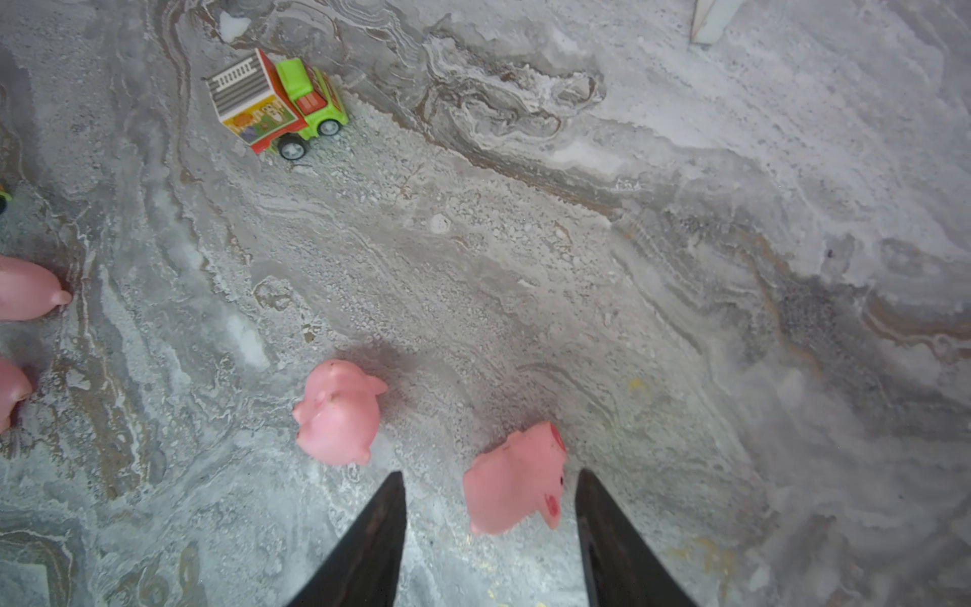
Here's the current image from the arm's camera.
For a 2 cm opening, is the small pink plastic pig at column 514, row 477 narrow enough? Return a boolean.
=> false
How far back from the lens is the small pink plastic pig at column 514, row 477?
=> 13.0 cm
